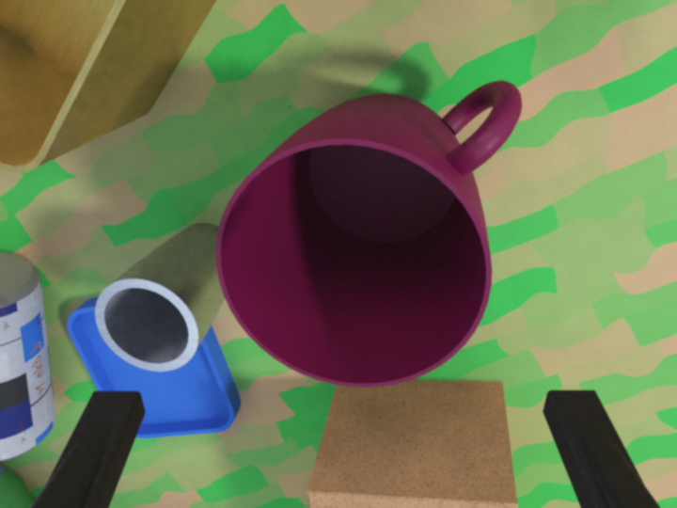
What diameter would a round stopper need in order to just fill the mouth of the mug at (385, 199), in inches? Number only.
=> 3.6
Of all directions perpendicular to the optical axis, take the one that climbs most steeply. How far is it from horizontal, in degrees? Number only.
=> 28
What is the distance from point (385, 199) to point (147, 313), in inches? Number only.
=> 5.5
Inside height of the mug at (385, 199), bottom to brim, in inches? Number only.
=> 4.4
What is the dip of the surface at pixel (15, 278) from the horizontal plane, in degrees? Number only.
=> 90
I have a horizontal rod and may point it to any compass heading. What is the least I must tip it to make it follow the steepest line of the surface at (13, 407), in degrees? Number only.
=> 56
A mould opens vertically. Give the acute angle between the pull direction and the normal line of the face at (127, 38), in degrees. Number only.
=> 90
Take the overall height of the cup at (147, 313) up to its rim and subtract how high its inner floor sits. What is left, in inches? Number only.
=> 3.0
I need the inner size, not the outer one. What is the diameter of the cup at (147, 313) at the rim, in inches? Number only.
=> 1.7
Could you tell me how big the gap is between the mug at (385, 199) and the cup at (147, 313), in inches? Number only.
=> 1.7
